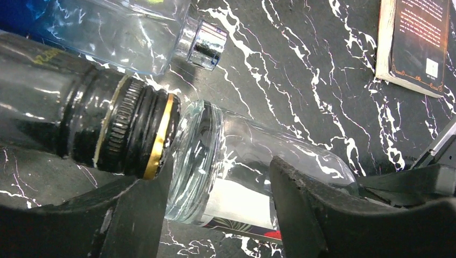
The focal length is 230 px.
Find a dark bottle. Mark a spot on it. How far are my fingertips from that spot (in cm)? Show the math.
Where the fingertips would meet: pixel (220, 159), depth ≈ 14.9 cm
Dark bottle: pixel (84, 114), depth ≈ 5.5 cm
Ahead = object depth − fingertip depth = 5.5 − 14.9 = -9.4 cm
Right of the fingertips ≈ -3.1 cm
Down from the fingertips ≈ -2.2 cm
Total distance = √(ahead² + right² + down²) = √((-9.4)² + (-3.1)² + (-2.2)²) = 10.1 cm
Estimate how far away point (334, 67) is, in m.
0.296
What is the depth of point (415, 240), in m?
0.040
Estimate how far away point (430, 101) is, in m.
0.366
